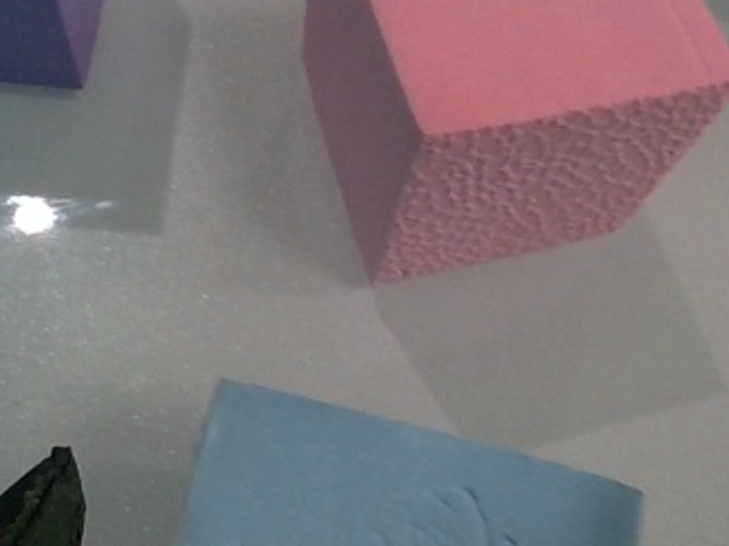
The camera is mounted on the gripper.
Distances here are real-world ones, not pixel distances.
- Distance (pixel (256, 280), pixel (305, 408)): 0.079 meters.
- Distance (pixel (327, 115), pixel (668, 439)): 0.102 meters.
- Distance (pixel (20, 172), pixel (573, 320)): 0.128 meters.
